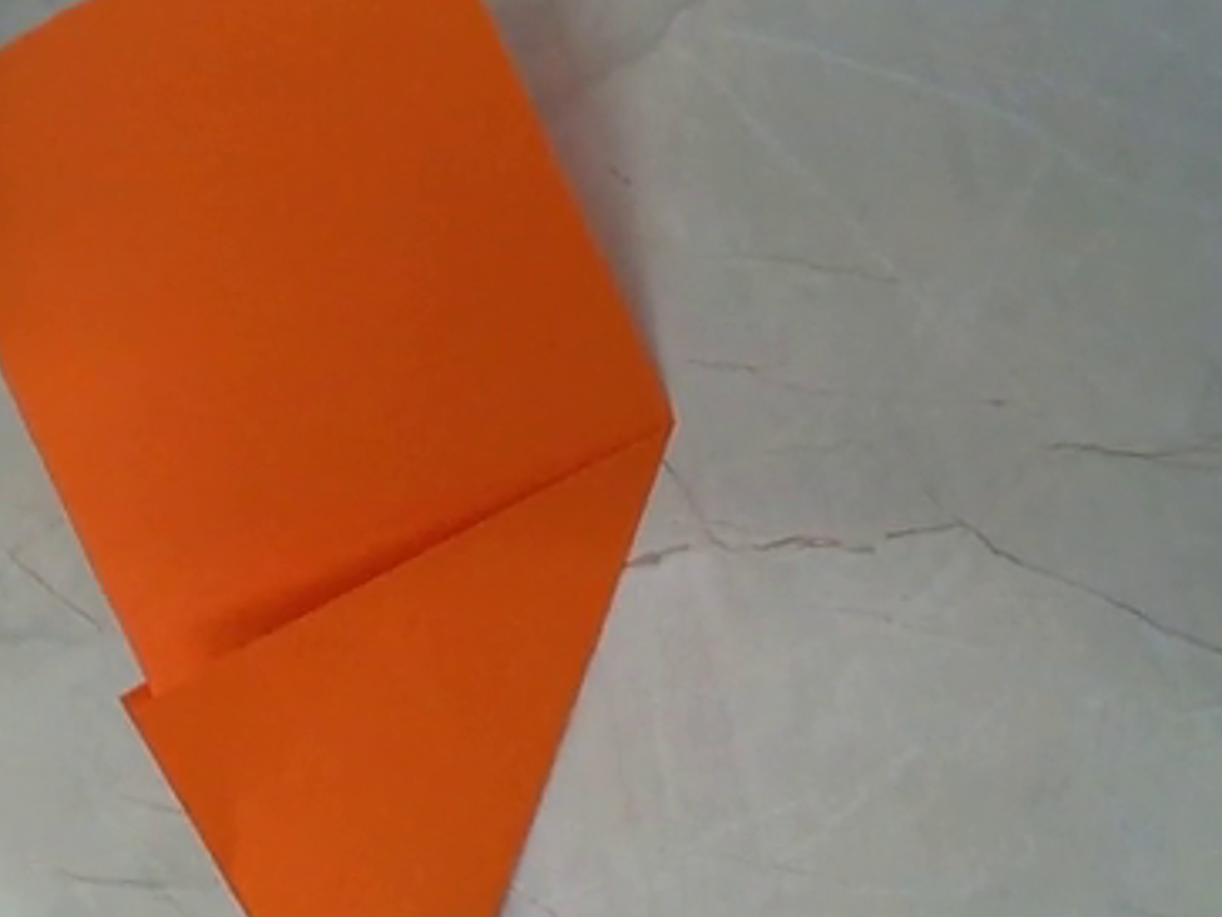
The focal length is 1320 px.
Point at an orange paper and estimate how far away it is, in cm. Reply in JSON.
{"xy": [297, 303], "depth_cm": 20.2}
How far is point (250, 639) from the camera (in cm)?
20.4
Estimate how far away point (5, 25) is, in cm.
27.8
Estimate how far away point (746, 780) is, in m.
0.197
